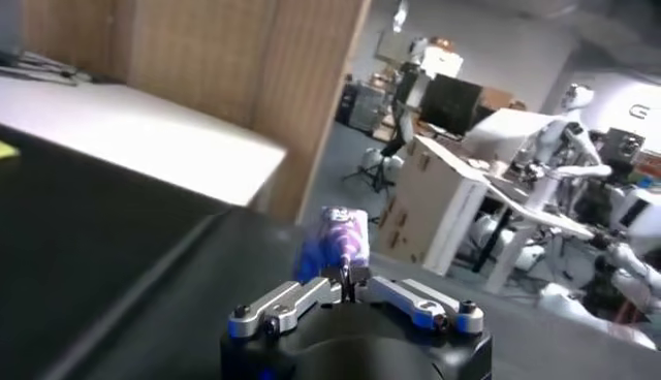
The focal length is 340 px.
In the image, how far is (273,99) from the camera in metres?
1.323

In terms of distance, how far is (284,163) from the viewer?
4.081ft

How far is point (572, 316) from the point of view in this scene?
6.456 feet

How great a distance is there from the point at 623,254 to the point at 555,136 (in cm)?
144.7

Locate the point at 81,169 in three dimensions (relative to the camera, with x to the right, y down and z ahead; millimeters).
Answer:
(-457, -38, 616)

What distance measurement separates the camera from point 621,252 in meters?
1.570

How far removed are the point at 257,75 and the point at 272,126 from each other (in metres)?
0.236

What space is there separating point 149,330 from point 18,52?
116.2 cm

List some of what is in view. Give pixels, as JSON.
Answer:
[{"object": "lavender cloth", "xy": [341, 235]}]

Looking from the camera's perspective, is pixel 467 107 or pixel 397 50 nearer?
pixel 467 107

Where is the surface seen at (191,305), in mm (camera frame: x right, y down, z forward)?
(-174, 143, 422)

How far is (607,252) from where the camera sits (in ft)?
5.282

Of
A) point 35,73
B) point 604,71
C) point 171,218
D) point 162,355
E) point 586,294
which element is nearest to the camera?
point 162,355

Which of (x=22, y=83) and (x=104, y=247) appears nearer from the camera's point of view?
(x=104, y=247)

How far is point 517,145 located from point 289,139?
185.2 centimetres

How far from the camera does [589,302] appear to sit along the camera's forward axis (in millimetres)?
2066

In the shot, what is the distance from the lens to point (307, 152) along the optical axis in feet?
3.793

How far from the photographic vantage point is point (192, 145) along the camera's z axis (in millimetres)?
930
